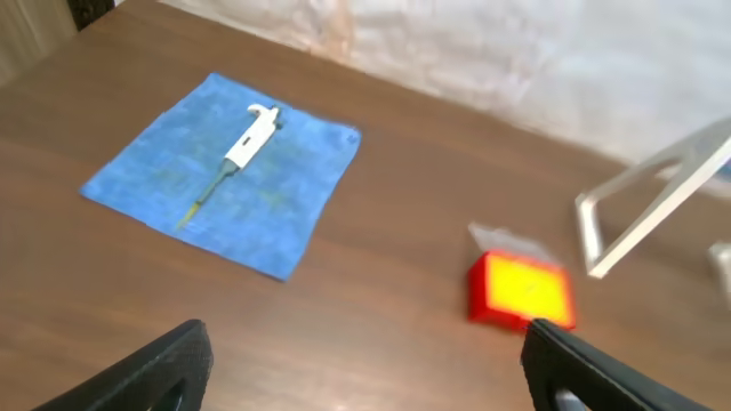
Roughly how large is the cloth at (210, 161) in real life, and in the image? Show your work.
Physical size ≈ 29.2 cm
Edge pixels: (141, 134), (322, 206)
Apparent size = √((322 - 141)² + (206 - 134)²) = 195 px
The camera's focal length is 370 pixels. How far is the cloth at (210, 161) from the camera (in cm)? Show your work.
Depth = focal length × physical size / apparent size = 370 × 29.2 / 195 = 55.4 cm
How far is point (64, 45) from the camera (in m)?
0.618
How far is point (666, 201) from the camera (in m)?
0.493
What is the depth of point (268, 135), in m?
0.588
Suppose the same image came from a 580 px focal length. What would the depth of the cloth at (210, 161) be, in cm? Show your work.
Depth = focal length × physical size / apparent size = 580 × 29.2 / 195 = 86.9 cm
